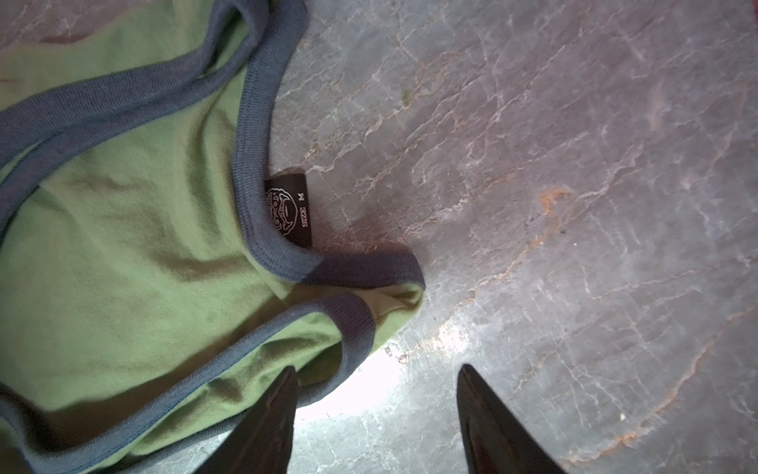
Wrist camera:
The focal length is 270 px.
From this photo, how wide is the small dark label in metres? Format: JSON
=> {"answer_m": 0.022}
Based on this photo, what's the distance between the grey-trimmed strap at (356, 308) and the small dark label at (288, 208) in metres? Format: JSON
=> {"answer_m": 0.066}
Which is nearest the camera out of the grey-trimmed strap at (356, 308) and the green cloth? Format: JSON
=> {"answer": "grey-trimmed strap"}
